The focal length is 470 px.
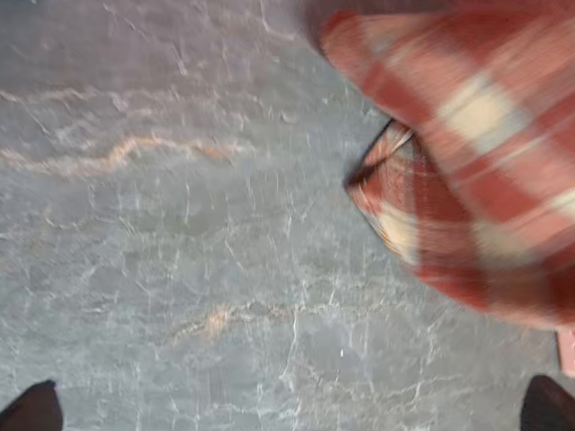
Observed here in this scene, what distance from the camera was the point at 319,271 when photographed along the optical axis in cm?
35.6

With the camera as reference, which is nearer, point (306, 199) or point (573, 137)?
point (573, 137)

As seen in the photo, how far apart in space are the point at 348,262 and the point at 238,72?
16.0 cm

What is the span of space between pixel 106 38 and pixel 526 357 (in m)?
0.492

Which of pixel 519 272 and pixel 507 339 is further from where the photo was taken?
pixel 507 339

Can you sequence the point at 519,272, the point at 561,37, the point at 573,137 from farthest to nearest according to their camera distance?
the point at 519,272, the point at 573,137, the point at 561,37

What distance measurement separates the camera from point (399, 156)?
410mm

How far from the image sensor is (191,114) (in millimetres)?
301

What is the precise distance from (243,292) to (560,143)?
8.68 inches

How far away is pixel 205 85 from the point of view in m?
0.308

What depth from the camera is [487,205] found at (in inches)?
13.76

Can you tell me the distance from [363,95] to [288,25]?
90 mm

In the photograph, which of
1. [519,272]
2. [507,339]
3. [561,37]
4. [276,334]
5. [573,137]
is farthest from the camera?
[507,339]

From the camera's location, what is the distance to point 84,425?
258mm

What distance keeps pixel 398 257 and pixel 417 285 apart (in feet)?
0.107

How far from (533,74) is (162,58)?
0.760ft

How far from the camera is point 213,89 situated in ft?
1.023

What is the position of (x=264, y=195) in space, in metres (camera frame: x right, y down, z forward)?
(-0.016, -0.015, 0.331)

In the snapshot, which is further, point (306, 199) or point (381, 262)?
point (381, 262)

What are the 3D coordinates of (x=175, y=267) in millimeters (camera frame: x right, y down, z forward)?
(-67, 27, 289)

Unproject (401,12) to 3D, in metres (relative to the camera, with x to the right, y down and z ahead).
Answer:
(0.113, -0.189, 0.442)

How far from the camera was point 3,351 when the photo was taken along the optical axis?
0.237 metres

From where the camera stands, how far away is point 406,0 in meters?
0.446
